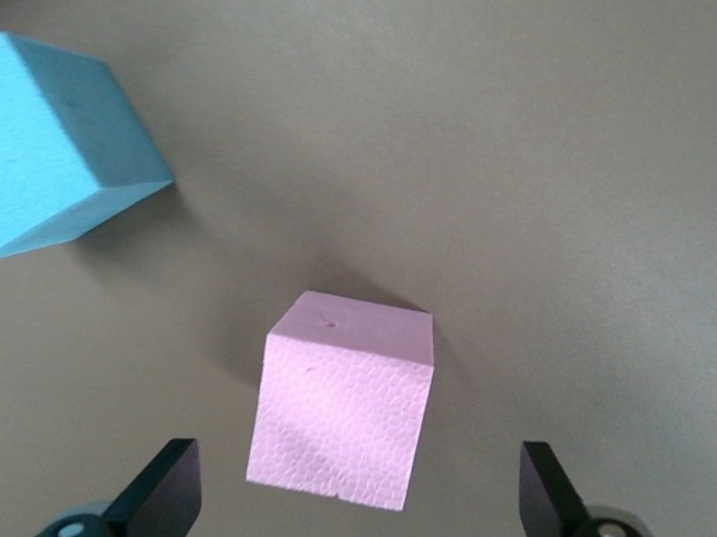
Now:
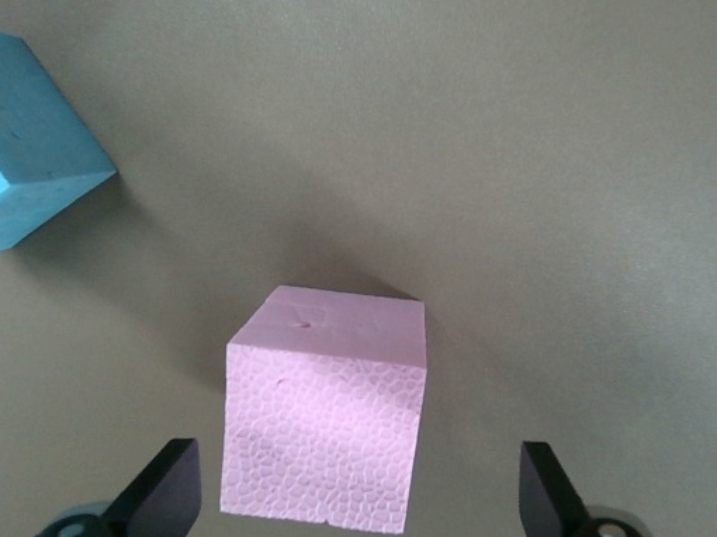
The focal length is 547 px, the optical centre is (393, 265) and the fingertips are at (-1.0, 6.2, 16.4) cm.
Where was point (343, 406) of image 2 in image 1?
[360, 395]
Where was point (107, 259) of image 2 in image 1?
[157, 256]
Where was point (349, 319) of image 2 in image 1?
[367, 323]
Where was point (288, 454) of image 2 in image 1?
[310, 433]
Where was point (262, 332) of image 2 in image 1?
[295, 327]
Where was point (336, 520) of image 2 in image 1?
[345, 495]
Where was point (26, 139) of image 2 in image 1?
[110, 150]
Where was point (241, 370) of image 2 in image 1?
[277, 357]
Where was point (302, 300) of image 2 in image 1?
[327, 304]
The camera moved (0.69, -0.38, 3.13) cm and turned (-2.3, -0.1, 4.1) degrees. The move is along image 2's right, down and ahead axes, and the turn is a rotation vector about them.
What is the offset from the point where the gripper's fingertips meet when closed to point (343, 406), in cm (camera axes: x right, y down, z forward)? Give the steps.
Same point in image 1: (360, 395)
Lens distortion: small
Corrected for the turn = (360, 395) rotated by (2.3, 0.1, -4.1) degrees = (370, 374)
Disparity in y = 374 − 406 = -32 px
Pixels from centre = 374 − 265 = 109 px
Depth = (focal length × move down − pixels from centre × move ahead) ÷ disparity = (547 × (-0.38) − 109 × 3.13) ÷ (-32) = (-207.86 − 341.17) ÷ (-32) = -549.03 ÷ (-32) = 17.2 cm
Right of the camera = (x − centre x) × depth ÷ focal length = (343 − 393) × 17.2 ÷ 547 = -1.6 cm
Down from the camera = (y − centre y) × depth ÷ focal length = (406 − 265) × 17.2 ÷ 547 = 4.4 cm
From the fingertips = (right, down, depth) − fingertips = (-1.6, 4.4, 17.2) − (-1.0, 6.2, 16.4) = (-0.6, -1.8, 0.8) cm
Is that point where the fingertips would close? maybe
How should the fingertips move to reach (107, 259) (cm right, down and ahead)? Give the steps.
Same point in image 1: (157, 256)
Lens distortion: small
Corrected for the turn = (157, 256) rotated by (2.3, 0.1, -4.1) degrees = (157, 251)
Disparity in x = 157 − 107 = 50 px
Pixels from centre = 157 − 393 = -236 px
Depth = (focal length × move right − pixels from centre × move ahead) ÷ disparity = (547 × 0.69 − (-236) × 3.13) ÷ 50 = (377.43 − (-738.68)) ÷ 50 = 1116.11 ÷ 50 = 22.3 cm
Right of the camera = (x − centre x) × depth ÷ focal length = (107 − 393) × 22.3 ÷ 547 = -11.7 cm
Down from the camera = (y − centre y) × depth ÷ focal length = (259 − 265) × 22.3 ÷ 547 = -0.2 cm
From the fingertips = (right, down, depth) − fingertips = (-11.7, -0.2, 22.3) − (-1.0, 6.2, 16.4) = (-10.7, -6.4, 5.9) cm
Is that point where the fingertips would close? no
